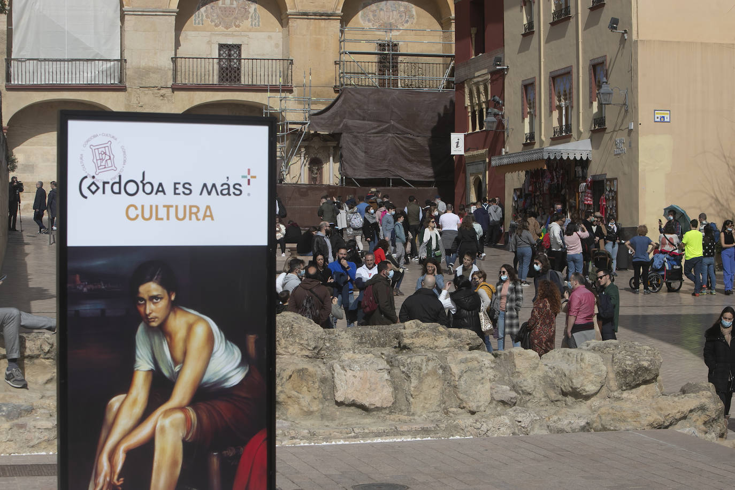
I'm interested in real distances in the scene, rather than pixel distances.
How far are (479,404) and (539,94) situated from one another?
22385mm

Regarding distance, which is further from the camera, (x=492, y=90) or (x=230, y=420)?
(x=492, y=90)

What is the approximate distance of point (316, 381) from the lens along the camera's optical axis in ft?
27.4

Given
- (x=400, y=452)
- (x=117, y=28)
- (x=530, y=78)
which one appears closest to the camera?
(x=400, y=452)

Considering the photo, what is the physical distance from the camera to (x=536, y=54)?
29.7m

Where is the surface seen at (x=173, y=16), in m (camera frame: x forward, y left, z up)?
(39.50, 7.94, 9.35)

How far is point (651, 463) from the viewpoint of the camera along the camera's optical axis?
688 cm

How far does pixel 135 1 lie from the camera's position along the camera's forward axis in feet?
128

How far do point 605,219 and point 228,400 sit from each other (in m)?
22.5

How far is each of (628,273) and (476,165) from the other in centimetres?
1201

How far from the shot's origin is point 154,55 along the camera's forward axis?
3947 cm

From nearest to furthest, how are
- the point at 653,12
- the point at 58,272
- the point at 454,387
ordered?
the point at 58,272, the point at 454,387, the point at 653,12

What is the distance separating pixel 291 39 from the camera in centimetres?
4031

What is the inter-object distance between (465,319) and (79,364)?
8.24 meters

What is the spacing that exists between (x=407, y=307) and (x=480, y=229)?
1129cm

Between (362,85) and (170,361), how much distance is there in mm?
37697

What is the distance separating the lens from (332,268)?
15.1 metres

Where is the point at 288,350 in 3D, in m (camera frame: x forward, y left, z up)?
(8.91, 0.73, -0.97)

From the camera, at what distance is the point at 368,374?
8.39m

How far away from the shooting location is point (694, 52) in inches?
977

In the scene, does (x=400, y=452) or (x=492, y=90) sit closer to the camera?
(x=400, y=452)

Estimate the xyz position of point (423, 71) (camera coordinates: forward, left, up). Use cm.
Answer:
(4247, -246, 765)

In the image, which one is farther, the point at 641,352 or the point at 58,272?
the point at 641,352
